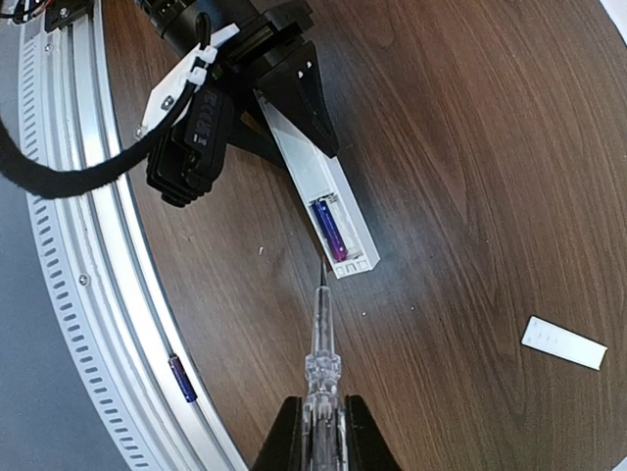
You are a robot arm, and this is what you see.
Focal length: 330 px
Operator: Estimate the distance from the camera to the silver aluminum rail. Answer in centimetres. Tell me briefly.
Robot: I'd say 25.8 cm.
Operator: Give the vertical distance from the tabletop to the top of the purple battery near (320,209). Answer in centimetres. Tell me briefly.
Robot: Its top is 4.3 cm up.
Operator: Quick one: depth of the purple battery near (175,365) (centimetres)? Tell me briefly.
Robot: 25.7 cm.
